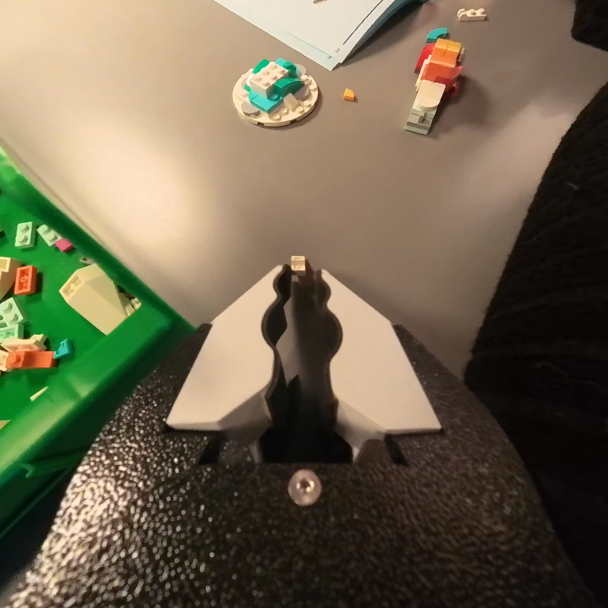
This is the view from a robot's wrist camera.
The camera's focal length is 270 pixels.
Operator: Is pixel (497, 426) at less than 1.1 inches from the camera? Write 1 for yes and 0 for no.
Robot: 0
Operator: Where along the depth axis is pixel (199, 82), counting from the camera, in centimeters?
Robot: 21.0 centimeters
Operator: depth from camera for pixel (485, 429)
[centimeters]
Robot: 6.4 centimeters
